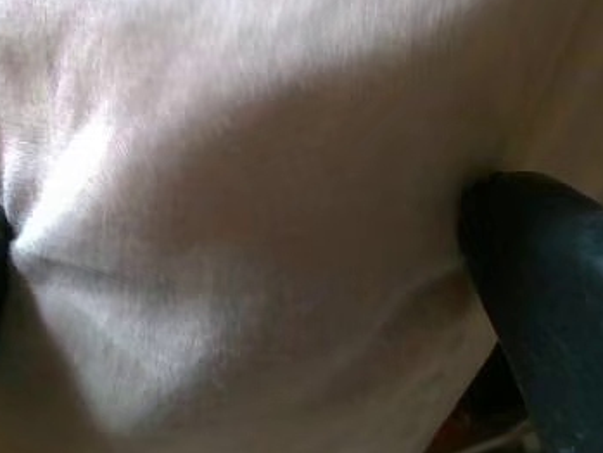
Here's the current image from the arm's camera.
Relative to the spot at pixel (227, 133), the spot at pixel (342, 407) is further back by 3.6cm.
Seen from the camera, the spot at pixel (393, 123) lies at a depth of 8.1cm.
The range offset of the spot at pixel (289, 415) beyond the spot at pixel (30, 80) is 2.4cm.
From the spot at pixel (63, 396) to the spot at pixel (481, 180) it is 6.3cm.
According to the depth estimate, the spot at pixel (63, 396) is 9.2cm from the camera.
